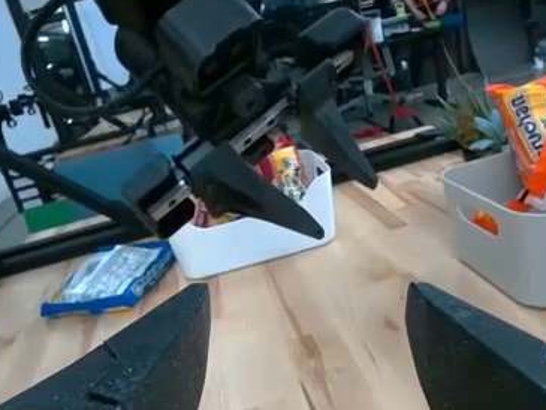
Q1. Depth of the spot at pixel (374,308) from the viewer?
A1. Somewhere near 40.5 cm.

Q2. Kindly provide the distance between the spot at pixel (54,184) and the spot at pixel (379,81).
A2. Best guess: 432.9 cm.

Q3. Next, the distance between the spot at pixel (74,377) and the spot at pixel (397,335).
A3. Around 33.5 cm, point to point.

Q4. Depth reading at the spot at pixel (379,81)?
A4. Close to 463.5 cm.

